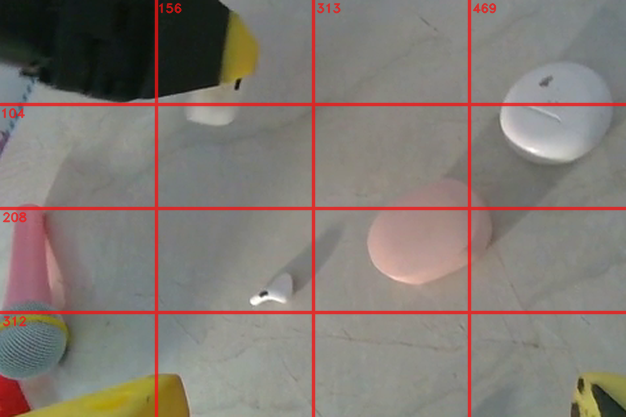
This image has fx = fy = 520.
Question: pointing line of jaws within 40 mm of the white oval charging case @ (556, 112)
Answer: nope

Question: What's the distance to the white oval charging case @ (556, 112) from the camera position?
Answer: 230 mm

